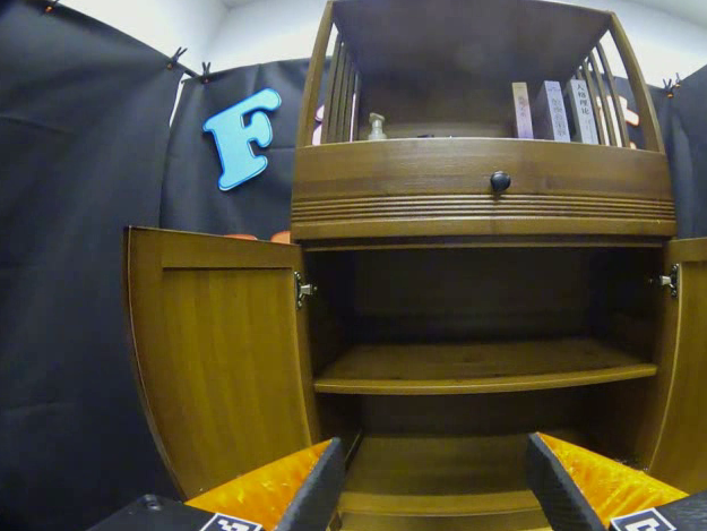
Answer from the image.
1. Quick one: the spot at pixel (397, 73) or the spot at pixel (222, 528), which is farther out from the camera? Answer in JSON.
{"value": "spot at pixel (397, 73)"}
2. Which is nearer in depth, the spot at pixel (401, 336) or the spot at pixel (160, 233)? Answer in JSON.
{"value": "spot at pixel (160, 233)"}
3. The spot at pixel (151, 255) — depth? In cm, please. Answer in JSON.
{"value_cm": 26}
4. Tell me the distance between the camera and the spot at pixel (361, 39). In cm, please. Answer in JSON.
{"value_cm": 62}
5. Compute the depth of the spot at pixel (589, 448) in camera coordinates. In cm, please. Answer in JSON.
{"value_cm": 53}
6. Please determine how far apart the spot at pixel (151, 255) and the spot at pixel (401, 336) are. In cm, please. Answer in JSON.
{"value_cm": 62}
